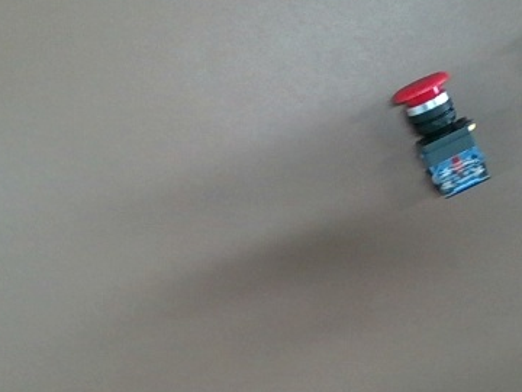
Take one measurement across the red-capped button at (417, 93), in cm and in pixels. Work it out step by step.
Real size ≈ 3.8 cm
Endpoints: (394, 104), (448, 79)
Size in the image = √((448 − 394)² + (104 − 79)²) = 60 px
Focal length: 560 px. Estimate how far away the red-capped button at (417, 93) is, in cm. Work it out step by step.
Distance from the camera = focal length × real size ÷ size in the image = 560 × 3.8 ÷ 60 = 35.5 cm
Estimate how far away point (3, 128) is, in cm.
42.2
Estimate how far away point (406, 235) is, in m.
0.413
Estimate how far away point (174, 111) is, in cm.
40.8
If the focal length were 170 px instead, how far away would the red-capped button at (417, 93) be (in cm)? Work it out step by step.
Distance from the camera = focal length × real size ÷ size in the image = 170 × 3.8 ÷ 60 = 10.8 cm
